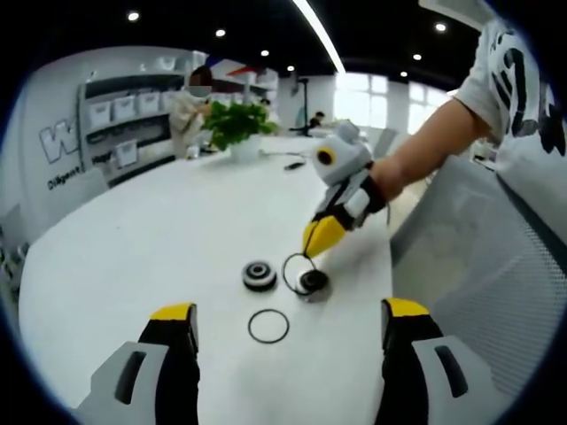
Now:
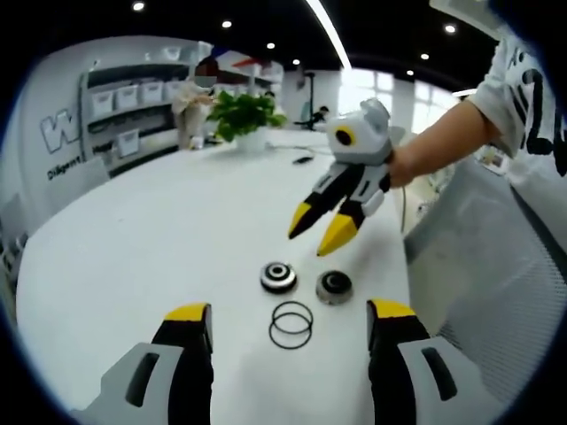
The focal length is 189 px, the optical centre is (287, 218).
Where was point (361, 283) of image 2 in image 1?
[341, 281]
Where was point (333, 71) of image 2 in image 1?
[327, 76]
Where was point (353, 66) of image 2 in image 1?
[346, 71]
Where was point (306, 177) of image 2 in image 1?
[297, 182]
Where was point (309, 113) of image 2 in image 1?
[304, 119]
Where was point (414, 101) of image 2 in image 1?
[409, 102]
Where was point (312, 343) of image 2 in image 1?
[290, 339]
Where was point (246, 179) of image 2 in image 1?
[238, 186]
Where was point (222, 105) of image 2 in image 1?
[215, 115]
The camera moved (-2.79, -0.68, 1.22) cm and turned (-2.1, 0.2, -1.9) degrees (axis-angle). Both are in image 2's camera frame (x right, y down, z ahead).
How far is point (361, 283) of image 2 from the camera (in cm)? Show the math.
Same point in image 1: (341, 281)
Lens distortion: too large to triangulate
Depth by eye: about 22.3 cm
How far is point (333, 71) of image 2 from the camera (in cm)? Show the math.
Same point in image 1: (327, 76)
Lens distortion: too large to triangulate
Depth by eye: about 373.6 cm
